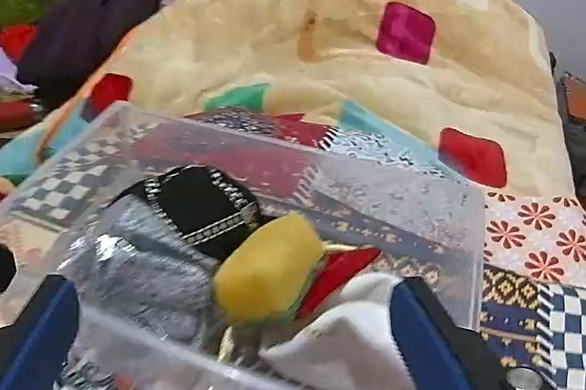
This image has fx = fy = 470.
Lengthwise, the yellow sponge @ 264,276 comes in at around 0.060m.
